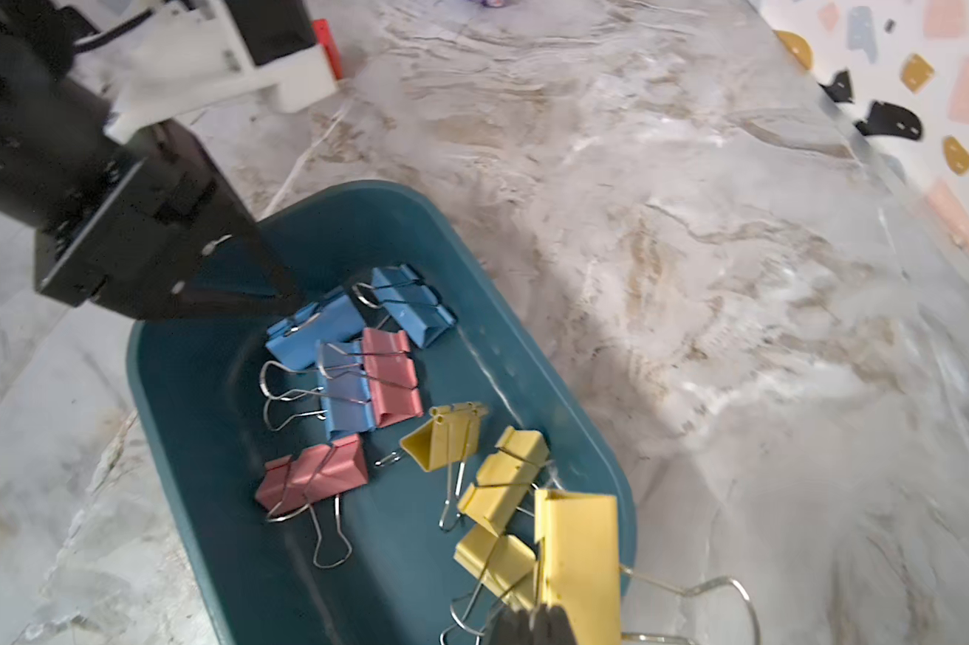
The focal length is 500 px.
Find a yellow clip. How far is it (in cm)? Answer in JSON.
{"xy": [443, 441], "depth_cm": 23.8}
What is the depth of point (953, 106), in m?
0.337
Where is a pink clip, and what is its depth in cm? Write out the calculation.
Pixel: (394, 392)
Edge pixels: (380, 331), (400, 421)
Apparent size = √((400 - 380)² + (421 - 331)²) = 92 px
True size ≈ 5.1 cm
Depth = focal length × true size / apparent size = 500 × 5.1 / 92 = 27.7 cm
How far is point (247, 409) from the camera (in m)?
0.284
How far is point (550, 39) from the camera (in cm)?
41.8
